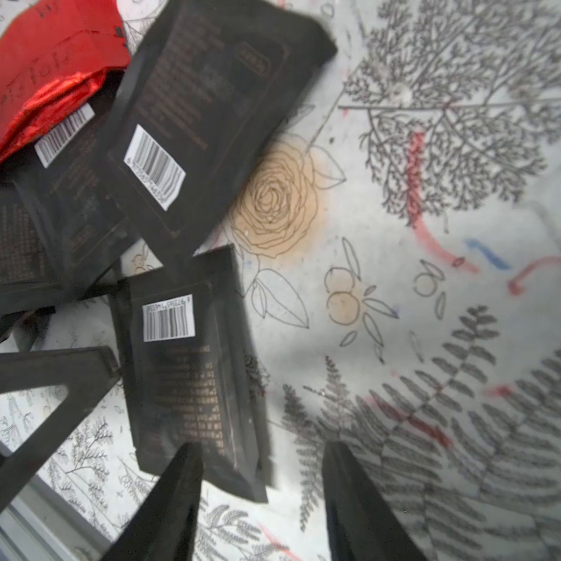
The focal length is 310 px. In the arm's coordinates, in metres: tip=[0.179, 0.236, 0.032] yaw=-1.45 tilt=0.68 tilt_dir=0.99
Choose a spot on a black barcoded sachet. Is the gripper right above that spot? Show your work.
Black barcoded sachet: pixel (227, 59)
Where the gripper would land: (294, 430)
Gap right in the image ~ -0.022 m
Gap up in the image ~ 0.120 m
Image right, in the arm's axes = (cos(yaw), sin(yaw)) = (cos(-1.45), sin(-1.45)) = (0.121, -0.993)
Image up, in the arm's axes = (-sin(yaw), cos(yaw)) = (0.993, 0.121)
Move = gap right * image right + gap up * image up = -0.022 * (0.121, -0.993) + 0.120 * (0.993, 0.121) = (0.116, 0.036) m
Goal = tip + move = (0.179, 0.236) + (0.116, 0.036) = (0.295, 0.272) m
Length of the move = sqrt(0.116**2 + 0.036**2) = 0.121 m
Lined up (within 0.02 m)? 0.121 >= 0.02, so no
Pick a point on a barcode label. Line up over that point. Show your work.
Barcode label: pixel (152, 164)
Where the gripper would land: (294, 430)
Gap right in the image ~ -0.057 m
Gap up in the image ~ 0.093 m
Image right, in the arm's axes = (cos(yaw), sin(yaw)) = (cos(-1.45), sin(-1.45)) = (0.121, -0.993)
Image up, in the arm's axes = (-sin(yaw), cos(yaw)) = (0.993, 0.121)
Move = gap right * image right + gap up * image up = -0.057 * (0.121, -0.993) + 0.093 * (0.993, 0.121) = (0.085, 0.068) m
Goal = tip + move = (0.179, 0.236) + (0.085, 0.068) = (0.264, 0.304) m
Length of the move = sqrt(0.085**2 + 0.068**2) = 0.109 m
Lined up before moving (within 0.02 m)? 0.109 >= 0.02, so no
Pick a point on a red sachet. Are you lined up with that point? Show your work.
Red sachet: pixel (49, 61)
Where the gripper would land: (294, 430)
Gap right in the image ~ -0.104 m
Gap up in the image ~ 0.137 m
Image right, in the arm's axes = (cos(yaw), sin(yaw)) = (cos(-1.45), sin(-1.45)) = (0.121, -0.993)
Image up, in the arm's axes = (-sin(yaw), cos(yaw)) = (0.993, 0.121)
Move = gap right * image right + gap up * image up = -0.104 * (0.121, -0.993) + 0.137 * (0.993, 0.121) = (0.123, 0.120) m
Goal = tip + move = (0.179, 0.236) + (0.123, 0.120) = (0.302, 0.356) m
Length of the move = sqrt(0.123**2 + 0.120**2) = 0.172 m
Lined up (within 0.02 m)? 0.172 >= 0.02, so no
